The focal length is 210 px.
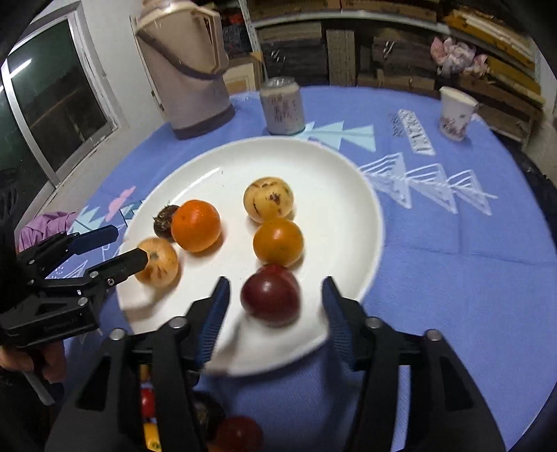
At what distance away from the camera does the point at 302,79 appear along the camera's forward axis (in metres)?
1.083

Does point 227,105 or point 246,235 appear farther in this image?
point 227,105

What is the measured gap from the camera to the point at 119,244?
0.244 m

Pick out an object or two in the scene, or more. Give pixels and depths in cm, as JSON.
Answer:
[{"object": "dark red plum-like fruit", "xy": [272, 295], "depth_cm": 12.1}]

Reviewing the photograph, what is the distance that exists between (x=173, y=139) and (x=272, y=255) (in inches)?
17.63

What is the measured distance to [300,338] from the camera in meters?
0.117

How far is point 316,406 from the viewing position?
0.105m

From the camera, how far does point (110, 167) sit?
1.005 metres

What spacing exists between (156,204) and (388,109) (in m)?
0.451

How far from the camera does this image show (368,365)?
0.057 m

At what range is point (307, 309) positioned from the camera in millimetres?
142

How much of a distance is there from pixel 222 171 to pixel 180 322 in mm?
224

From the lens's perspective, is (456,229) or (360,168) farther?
(360,168)

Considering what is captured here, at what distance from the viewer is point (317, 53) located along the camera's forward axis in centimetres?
90.8

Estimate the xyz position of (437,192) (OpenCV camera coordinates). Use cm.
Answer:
(18.9, -4.3, 19.4)

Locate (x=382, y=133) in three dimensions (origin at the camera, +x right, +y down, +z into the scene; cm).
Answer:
(17.1, -15.2, 28.7)

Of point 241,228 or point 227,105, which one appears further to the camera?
point 227,105

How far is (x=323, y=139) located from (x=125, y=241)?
30.1 centimetres
